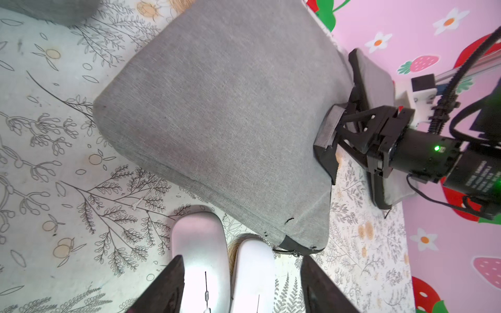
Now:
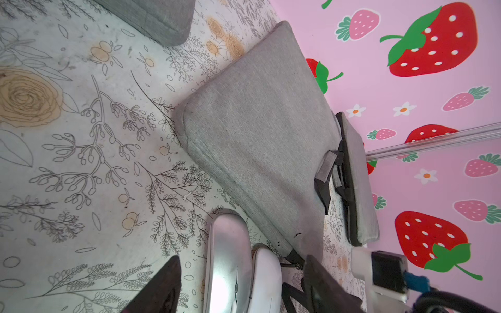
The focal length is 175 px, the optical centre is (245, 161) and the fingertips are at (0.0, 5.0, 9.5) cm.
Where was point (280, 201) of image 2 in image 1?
[260, 186]
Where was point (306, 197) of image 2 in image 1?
[299, 172]
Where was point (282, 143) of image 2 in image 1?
[259, 112]
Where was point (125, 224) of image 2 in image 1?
[57, 253]
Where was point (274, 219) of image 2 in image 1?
[254, 209]
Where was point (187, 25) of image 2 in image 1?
out of view
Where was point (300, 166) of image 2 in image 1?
[287, 136]
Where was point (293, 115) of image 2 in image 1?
[272, 71]
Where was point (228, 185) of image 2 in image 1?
[183, 182]
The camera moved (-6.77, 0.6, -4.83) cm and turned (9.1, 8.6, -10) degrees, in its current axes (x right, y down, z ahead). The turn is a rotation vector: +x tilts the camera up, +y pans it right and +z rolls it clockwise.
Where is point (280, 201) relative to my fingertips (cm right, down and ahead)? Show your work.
Same point in image 1: (260, 186)
Lens distortion: small
Without the rotation = (260, 186) rotated by (-9.1, -8.6, 10) degrees = (227, 215)
Shift in x = 227 - 280 = -53 px
Pixels from centre = 227 - 245 = -18 px
Depth = (focal length * move right - pixels from centre * move ahead) / shift = (175 * (-6.77) - (-18) * (-4.83)) / (-53) = (-1184.75 - 86.94) / (-53) = -1271.69 / (-53) = 24.0 cm
Right of the camera ~ 4.8 cm
Down from the camera ~ 5.2 cm
Offset = (right, down, depth) - fingertips = (4.8, 5.2, 24.0) - (0.0, 5.0, 9.5) = (4.8, 0.2, 14.5) cm
Would the fingertips close on that exact spot? no
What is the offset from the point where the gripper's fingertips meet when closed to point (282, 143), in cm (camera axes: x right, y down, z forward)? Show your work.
Same point in image 1: (259, 112)
Lens distortion: small
Without the rotation = (259, 112) rotated by (-9.1, -8.6, 10) degrees = (238, 142)
Shift in x = 238 - 282 = -44 px
Pixels from centre = 238 - 245 = -7 px
Depth = (focal length * move right - pixels from centre * move ahead) / shift = (175 * (-6.77) - (-7) * (-4.83)) / (-44) = (-1184.75 - 33.81) / (-44) = -1218.56 / (-44) = 27.7 cm
Right of the camera ~ 6.0 cm
Down from the camera ~ -2.6 cm
Offset = (right, down, depth) - fingertips = (6.0, -2.6, 27.7) - (0.0, 5.0, 9.5) = (6.0, -7.6, 18.2) cm
Would the fingertips close on that exact spot? no
